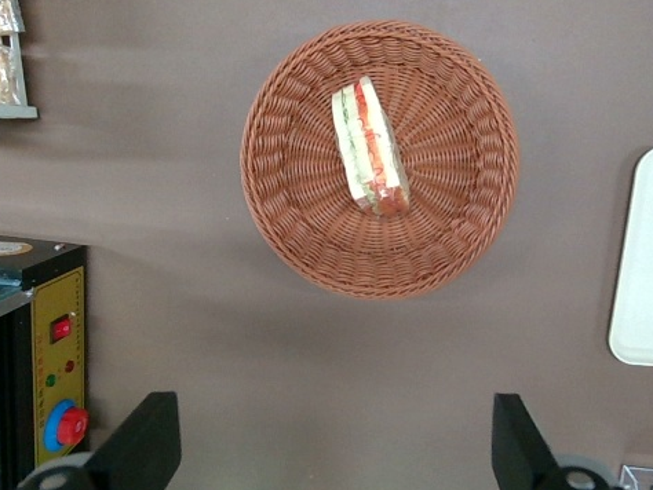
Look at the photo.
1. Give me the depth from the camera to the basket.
Estimated at 24.4 inches.
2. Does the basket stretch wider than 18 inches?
Nope
